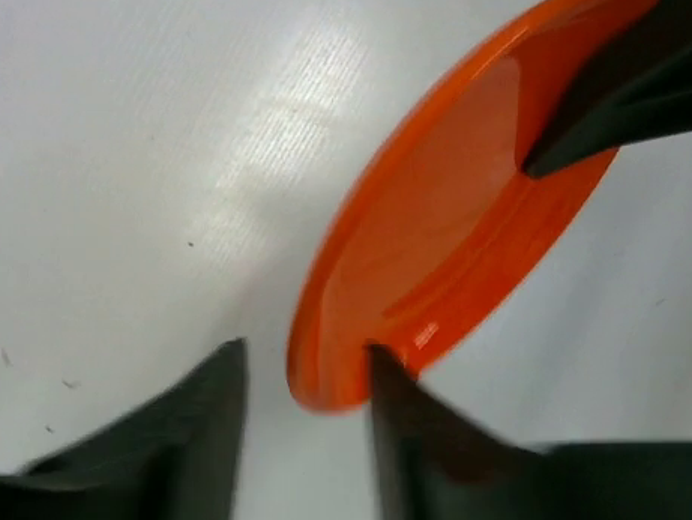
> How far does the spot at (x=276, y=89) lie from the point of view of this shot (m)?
Estimated at 0.389 m.
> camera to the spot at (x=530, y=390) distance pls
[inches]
Depth: 16.3 in.
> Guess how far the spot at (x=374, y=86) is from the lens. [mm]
Depth: 406 mm.
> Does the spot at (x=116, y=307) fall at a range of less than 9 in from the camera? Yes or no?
No
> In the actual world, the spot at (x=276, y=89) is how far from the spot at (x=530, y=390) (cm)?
27.0 cm
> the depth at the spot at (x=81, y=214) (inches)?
The spot at (x=81, y=214) sits about 13.9 in away.
